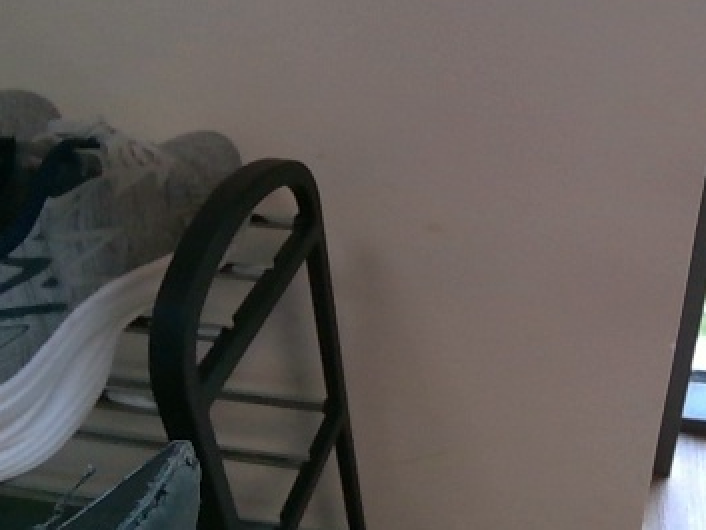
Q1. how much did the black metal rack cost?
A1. can't tell from the photo

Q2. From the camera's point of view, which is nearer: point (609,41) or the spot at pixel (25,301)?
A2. the spot at pixel (25,301)

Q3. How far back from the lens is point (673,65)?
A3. 18.0 in

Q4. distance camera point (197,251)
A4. 15.1 in

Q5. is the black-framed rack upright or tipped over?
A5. standing upright

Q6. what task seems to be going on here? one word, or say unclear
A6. unclear

